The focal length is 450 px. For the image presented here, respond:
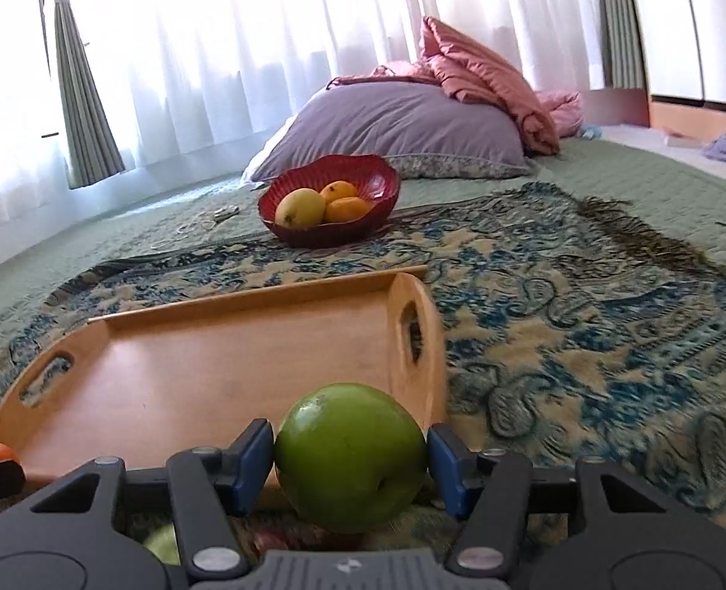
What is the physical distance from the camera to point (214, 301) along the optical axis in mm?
435

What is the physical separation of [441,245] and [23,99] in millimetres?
1771

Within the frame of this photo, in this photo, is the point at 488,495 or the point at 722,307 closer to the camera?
the point at 488,495

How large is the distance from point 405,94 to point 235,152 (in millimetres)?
929

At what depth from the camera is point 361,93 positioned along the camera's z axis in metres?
1.086

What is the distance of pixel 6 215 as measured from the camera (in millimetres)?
1184

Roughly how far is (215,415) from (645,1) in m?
1.805

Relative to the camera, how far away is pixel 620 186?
70.0cm

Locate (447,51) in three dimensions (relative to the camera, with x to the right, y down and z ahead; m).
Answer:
(0.236, -0.677, 1.109)

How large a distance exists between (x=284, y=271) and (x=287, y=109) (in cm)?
131.3

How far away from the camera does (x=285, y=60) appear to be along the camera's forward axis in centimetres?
156.7

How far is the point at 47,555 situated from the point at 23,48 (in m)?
2.121

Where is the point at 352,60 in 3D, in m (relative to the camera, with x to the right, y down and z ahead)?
(-0.036, -0.888, 1.547)

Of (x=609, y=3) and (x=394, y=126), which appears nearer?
(x=394, y=126)

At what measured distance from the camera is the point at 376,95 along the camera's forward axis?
1.064 metres

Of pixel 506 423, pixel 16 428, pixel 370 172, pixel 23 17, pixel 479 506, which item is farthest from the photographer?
pixel 23 17

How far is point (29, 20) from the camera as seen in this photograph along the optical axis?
127.8cm

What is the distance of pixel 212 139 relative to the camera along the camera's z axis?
1.691m

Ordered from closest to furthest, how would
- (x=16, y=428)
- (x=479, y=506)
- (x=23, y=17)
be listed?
(x=479, y=506) → (x=16, y=428) → (x=23, y=17)

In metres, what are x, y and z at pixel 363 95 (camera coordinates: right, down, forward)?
(0.004, -0.508, 1.073)

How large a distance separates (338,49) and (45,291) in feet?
4.330

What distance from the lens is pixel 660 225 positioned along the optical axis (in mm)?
498
